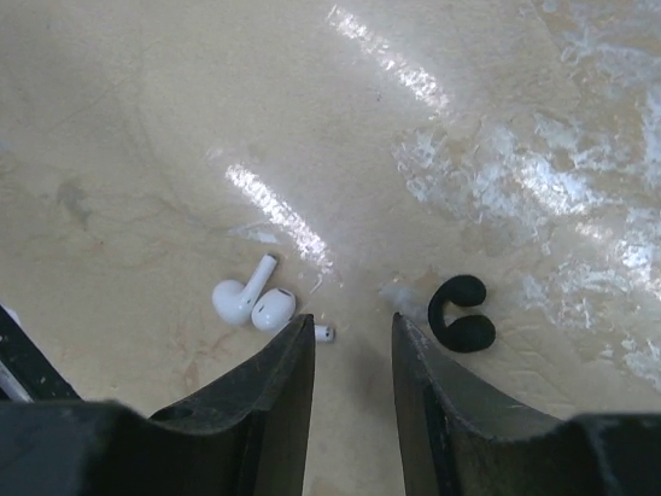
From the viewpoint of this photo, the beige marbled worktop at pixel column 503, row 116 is 16 centimeters away.
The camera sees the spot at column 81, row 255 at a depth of 22 centimeters.
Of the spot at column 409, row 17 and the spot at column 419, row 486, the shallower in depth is the spot at column 419, row 486.
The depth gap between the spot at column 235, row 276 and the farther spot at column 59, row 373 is 3 centimeters.
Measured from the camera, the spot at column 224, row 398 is 8 centimeters away.
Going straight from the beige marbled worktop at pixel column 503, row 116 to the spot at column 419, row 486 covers 13 centimeters.
